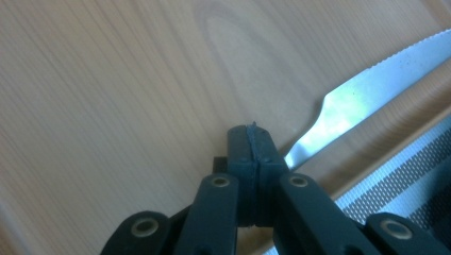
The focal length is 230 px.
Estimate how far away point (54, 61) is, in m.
0.115
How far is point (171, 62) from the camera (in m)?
0.118
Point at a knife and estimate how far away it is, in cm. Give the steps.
Pixel: (372, 88)
Edges: (354, 76), (377, 108)
Apparent size = √((377 − 354)² + (108 − 76)²) = 39 px
Physical size ≈ 2.0 cm
Depth = focal length × physical size / apparent size = 230 × 2.0 / 39 = 11.8 cm
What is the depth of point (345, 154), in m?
0.115
